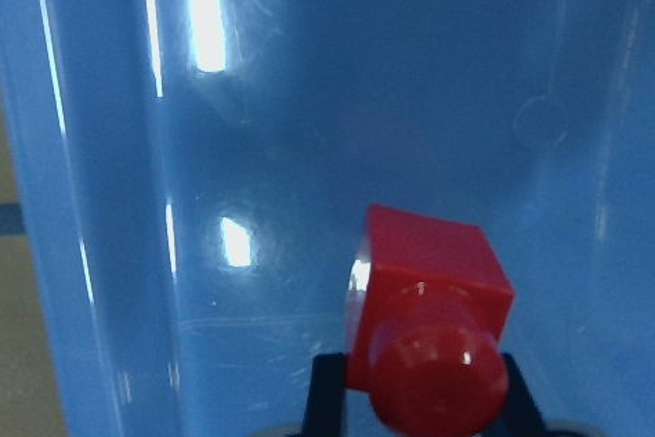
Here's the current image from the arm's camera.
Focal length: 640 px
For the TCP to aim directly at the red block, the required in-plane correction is 0.00 m right and 0.03 m up.
